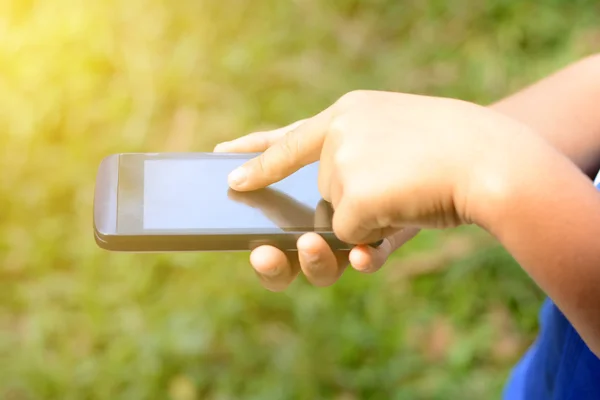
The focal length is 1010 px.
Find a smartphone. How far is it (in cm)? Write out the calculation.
Location: (202, 205)
Opposite edges: (94, 199), (332, 213)
Apparent size = sqrt((332 - 94)**2 + (213 - 199)**2) = 238 px
Physical size ~ 10.3 cm
Depth = focal length * physical size / apparent size = 1010 * 10.3 / 238 = 43.7 cm
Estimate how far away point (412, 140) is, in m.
0.357
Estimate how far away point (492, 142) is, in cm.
35.0
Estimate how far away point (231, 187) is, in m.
0.439
